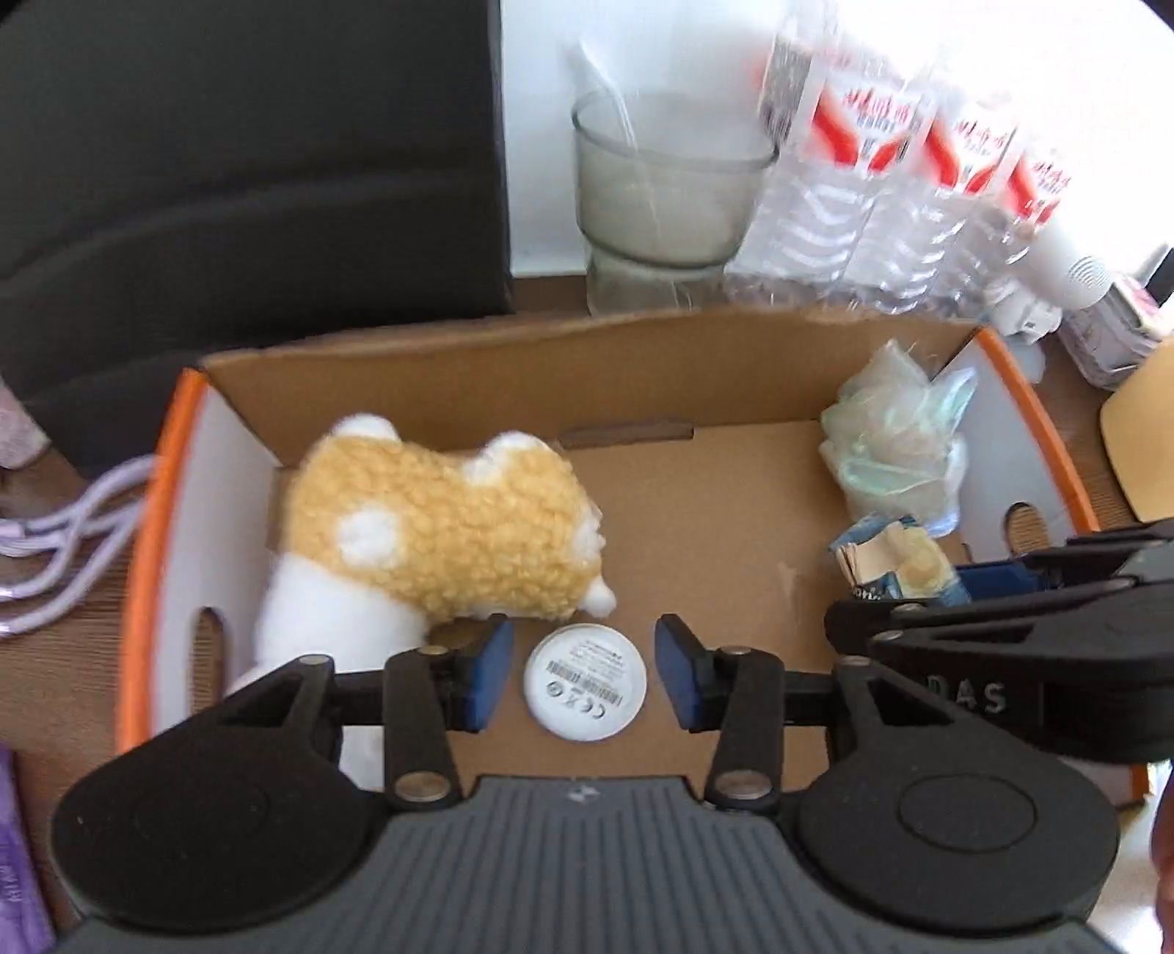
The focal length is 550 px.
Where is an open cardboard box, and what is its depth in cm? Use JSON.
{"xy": [456, 346], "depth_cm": 17.0}
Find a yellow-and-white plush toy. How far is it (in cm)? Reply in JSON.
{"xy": [434, 529], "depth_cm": 15.3}
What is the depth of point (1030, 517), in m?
0.18
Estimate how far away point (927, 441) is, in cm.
17.6
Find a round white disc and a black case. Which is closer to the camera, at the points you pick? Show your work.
Round white disc: at (585, 683), depth ≈ 17.2 cm
Black case: at (250, 162), depth ≈ 11.1 cm
Comparison: 11.1 < 17.2
Closer: black case
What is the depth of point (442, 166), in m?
0.12
